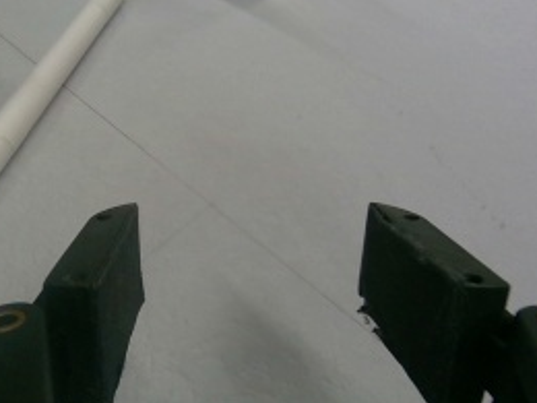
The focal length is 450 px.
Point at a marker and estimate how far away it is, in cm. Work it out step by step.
Position in the image: (36, 89)
Opposite edges: (21, 87), (47, 106)
Span in the image = sqrt((47 - 21)^2 + (106 - 87)^2) = 32 px
Physical span ≈ 1.2 cm
Distance from the camera = focal length * physical span / span in the image = 450 * 1.2 / 32 = 16.9 cm
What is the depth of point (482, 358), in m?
0.070
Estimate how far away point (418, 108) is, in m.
0.200
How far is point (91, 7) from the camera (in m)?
0.209
